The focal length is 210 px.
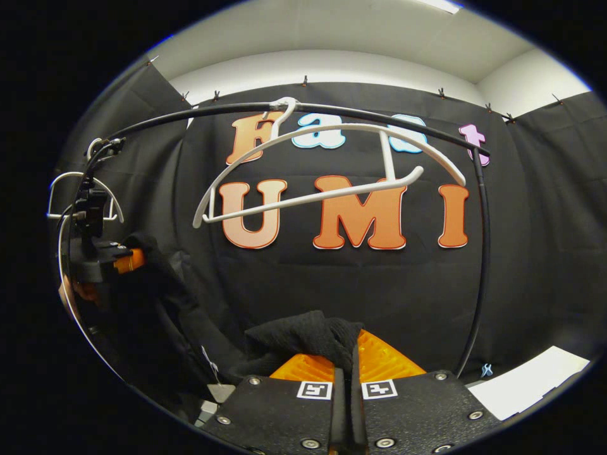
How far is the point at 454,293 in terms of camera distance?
26.15 inches

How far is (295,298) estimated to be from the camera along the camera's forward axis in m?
0.800

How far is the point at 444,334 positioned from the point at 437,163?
36.63 inches

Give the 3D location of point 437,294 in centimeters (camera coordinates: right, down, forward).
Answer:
(55.6, 33.0, 68.1)

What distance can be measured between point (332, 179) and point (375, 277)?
0.496 m

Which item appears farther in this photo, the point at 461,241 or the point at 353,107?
the point at 353,107

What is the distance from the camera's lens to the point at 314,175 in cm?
85.7

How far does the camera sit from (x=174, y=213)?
0.843 m

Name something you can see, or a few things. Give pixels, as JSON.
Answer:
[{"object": "pale sheet", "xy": [530, 382]}]

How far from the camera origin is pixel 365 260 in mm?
758

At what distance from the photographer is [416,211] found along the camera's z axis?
29.06 inches

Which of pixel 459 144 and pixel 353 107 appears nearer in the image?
pixel 459 144

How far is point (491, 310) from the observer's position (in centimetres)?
61.4

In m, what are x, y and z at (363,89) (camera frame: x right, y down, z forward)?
(0.285, -0.892, 0.858)

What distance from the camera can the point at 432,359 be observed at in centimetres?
64.1

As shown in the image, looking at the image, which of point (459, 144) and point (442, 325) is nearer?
point (459, 144)

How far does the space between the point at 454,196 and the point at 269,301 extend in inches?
38.52

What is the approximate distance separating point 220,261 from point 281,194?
44.8 centimetres
